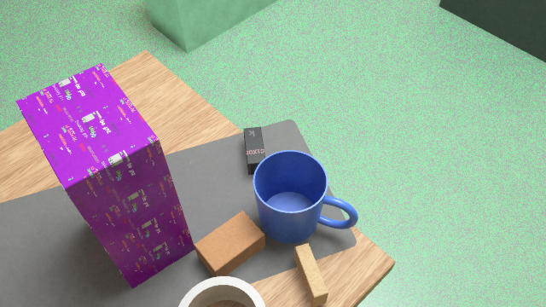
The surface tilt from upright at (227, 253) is 90°.
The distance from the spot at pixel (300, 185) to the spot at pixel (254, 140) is 93 mm.
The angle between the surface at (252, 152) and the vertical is 90°.
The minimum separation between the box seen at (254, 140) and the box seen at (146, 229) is 114 mm.
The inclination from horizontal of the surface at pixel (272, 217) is 87°.
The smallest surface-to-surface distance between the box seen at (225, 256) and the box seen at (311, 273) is 38 mm.
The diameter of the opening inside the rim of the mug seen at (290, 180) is 81 mm.
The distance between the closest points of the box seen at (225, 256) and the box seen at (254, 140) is 71 mm.
